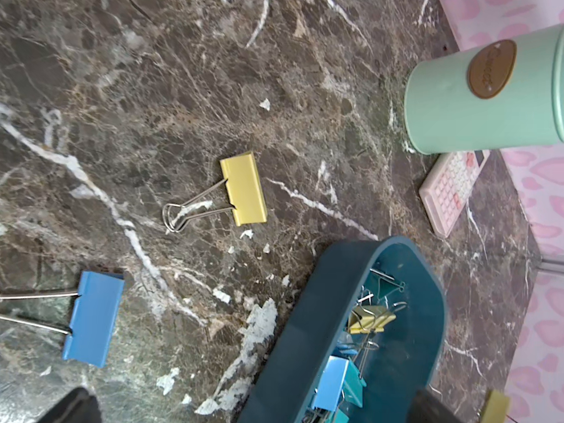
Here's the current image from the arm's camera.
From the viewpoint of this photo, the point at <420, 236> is 462 mm away.
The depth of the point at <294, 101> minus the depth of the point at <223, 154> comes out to 44 mm.
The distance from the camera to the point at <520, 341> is 819 mm.
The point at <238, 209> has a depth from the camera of 266 mm.
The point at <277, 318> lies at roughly 310 mm from the camera.
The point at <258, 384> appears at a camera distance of 287 mm.
